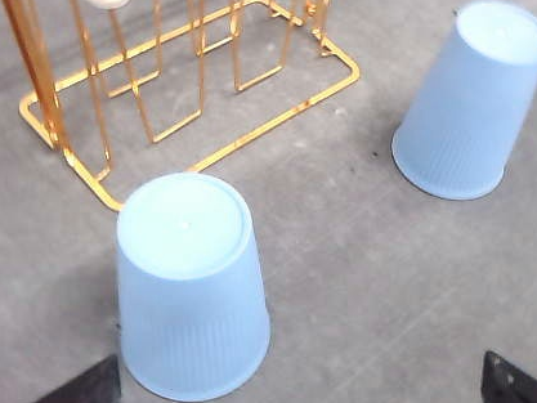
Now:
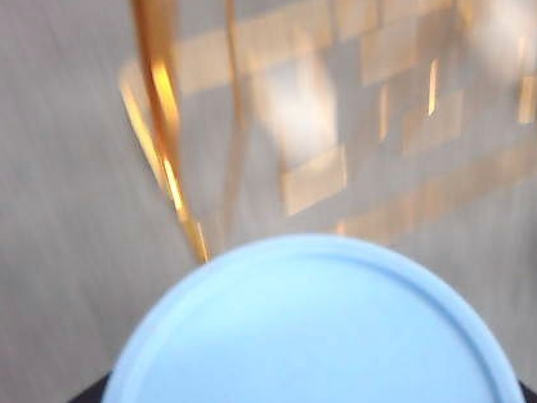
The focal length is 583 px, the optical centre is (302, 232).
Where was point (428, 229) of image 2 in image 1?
[272, 139]
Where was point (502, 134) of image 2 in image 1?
[316, 69]
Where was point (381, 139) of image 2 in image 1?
[222, 88]
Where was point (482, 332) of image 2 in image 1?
moved
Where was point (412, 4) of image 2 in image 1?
[226, 1]
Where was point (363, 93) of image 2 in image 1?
[201, 62]
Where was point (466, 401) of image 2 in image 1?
moved
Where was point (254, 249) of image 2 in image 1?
moved
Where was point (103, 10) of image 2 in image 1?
out of view
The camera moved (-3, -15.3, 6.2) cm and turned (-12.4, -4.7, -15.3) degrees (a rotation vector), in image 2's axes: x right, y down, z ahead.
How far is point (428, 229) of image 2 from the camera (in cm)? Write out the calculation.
In image 1: (272, 139)
Lens distortion: small
Corrected for the turn = (272, 139) rotated by (12.4, 4.7, 15.3) degrees = (364, 6)
Disparity in y = 6 − 229 = -223 px
Pixels from centre = 6 − 232 = -226 px
Depth = (focal length × move down − pixels from centre × move ahead) ÷ disparity = (583 × (-15.3) − (-226) × 6.2) ÷ (-223) = (-8919.9 − (-1401.2)) ÷ (-223) = -7518.7 ÷ (-223) = 33.7 cm
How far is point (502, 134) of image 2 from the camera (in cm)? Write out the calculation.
In image 1: (316, 69)
Lens distortion: small
Corrected for the turn = (316, 69) rotated by (12.4, 4.7, 15.3) degrees = (432, -61)
Disparity in y = -61 − 134 = -195 px
Pixels from centre = -61 − 232 = -293 px
Depth = (focal length × move down − pixels from centre × move ahead) ÷ disparity = (583 × (-15.3) − (-293) × 6.2) ÷ (-195) = (-8919.9 − (-1816.6)) ÷ (-195) = -7103.3 ÷ (-195) = 36.4 cm
